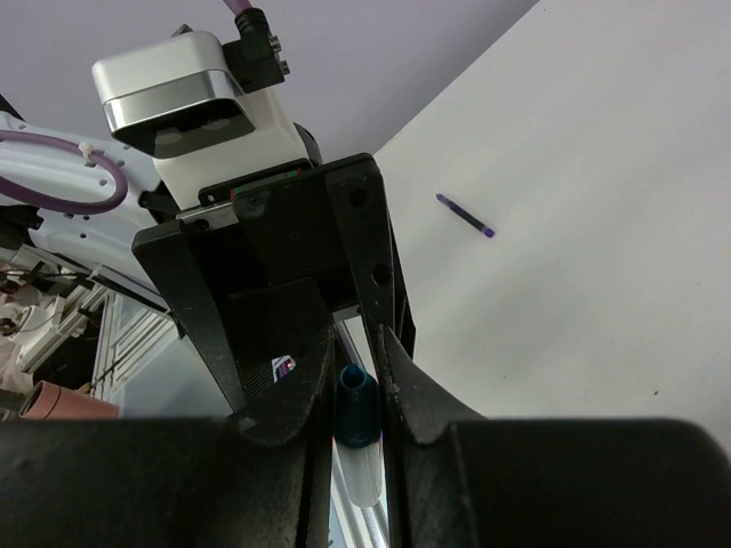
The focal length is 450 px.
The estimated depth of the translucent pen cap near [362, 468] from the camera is 5.2 inches.
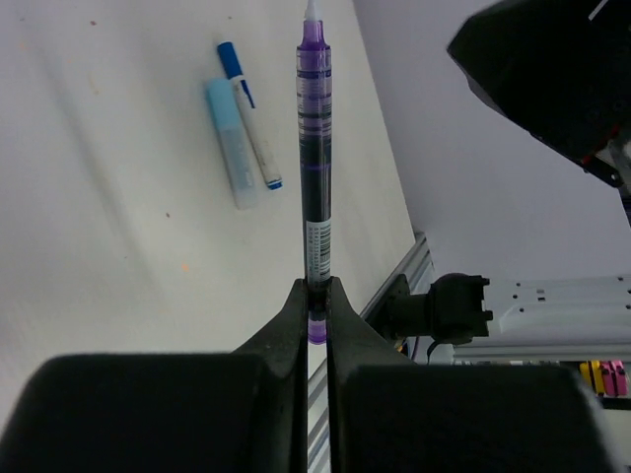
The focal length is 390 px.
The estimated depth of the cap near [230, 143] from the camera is 13.5 inches.
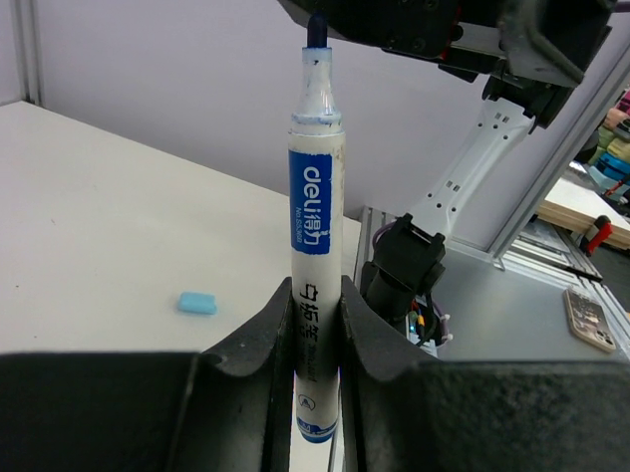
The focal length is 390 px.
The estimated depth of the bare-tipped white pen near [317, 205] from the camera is 4.0 inches.
